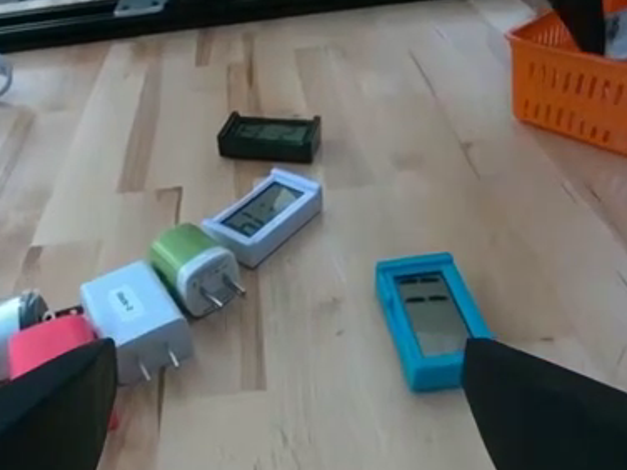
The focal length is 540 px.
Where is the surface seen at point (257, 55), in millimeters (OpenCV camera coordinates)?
(-50, -157, 480)

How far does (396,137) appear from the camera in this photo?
0.365 meters

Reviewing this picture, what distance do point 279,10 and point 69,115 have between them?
0.790 feet

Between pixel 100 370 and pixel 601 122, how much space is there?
32.7 cm

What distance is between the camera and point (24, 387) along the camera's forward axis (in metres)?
0.075

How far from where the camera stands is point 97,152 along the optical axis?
1.212ft

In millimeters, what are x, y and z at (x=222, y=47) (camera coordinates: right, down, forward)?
(-84, -172, 498)

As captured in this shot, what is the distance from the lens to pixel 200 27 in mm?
538

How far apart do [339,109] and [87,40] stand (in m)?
0.297

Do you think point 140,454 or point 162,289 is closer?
point 140,454

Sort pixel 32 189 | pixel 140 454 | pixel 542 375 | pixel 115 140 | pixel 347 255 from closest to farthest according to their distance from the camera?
pixel 542 375 < pixel 140 454 < pixel 347 255 < pixel 32 189 < pixel 115 140

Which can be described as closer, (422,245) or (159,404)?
(159,404)

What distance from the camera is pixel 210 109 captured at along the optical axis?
0.409 m

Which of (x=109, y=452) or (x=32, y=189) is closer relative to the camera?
(x=109, y=452)

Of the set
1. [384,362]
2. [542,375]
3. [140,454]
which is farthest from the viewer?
[384,362]

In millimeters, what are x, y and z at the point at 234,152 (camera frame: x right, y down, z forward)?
(-52, -53, 350)

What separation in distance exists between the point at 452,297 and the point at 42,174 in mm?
277

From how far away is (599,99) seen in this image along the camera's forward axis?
0.327 meters

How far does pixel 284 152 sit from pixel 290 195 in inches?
2.18

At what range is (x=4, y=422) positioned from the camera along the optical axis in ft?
0.209

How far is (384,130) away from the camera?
0.373m

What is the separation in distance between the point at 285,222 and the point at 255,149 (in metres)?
0.082

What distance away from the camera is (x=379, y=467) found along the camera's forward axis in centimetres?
19.1
